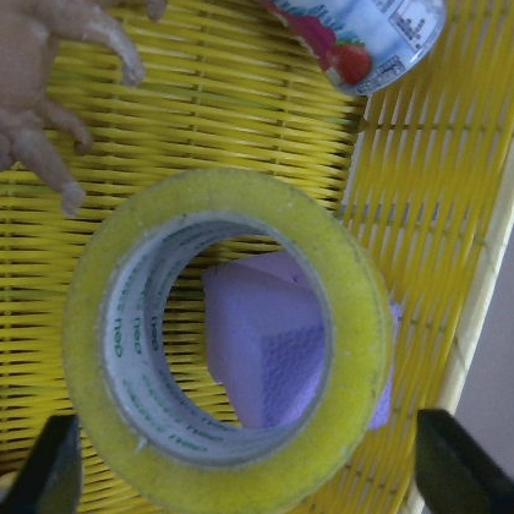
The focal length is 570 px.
Work out how far the gripper fingertips are from the translucent yellow-green tape roll near column 190, row 461. Round it.
Roughly 3 cm.
